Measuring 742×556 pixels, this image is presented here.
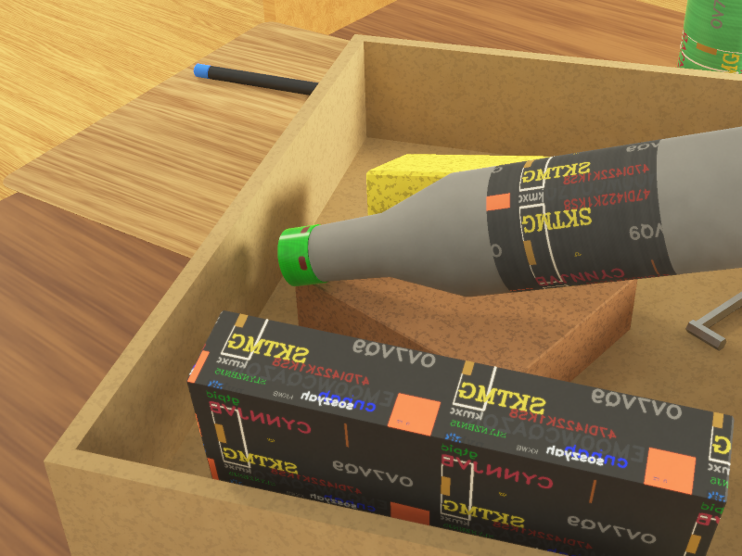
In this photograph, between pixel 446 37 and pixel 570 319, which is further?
pixel 446 37

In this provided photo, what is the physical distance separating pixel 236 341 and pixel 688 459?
0.537 ft

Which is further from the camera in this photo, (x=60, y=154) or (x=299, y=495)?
(x=60, y=154)

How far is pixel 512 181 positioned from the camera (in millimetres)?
487

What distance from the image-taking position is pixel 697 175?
44.8cm

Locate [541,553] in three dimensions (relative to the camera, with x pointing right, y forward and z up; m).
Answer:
(0.059, 0.379, -0.096)

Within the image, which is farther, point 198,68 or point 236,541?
point 198,68

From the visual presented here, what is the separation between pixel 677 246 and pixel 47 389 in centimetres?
32.3

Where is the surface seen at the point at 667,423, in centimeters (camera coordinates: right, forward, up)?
(10.0, 37.0, -4.9)

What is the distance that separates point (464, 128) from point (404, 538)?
0.400 metres

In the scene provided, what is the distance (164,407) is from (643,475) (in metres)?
0.234

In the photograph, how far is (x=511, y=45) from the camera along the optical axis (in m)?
0.878

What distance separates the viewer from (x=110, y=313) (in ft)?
2.016

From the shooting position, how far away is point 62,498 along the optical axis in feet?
1.417

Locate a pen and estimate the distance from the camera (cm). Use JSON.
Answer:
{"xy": [255, 79], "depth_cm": 82.4}

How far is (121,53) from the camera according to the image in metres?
2.472

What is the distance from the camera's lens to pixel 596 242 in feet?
1.532

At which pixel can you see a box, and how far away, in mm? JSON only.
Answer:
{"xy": [458, 442], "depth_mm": 368}

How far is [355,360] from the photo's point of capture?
0.393m
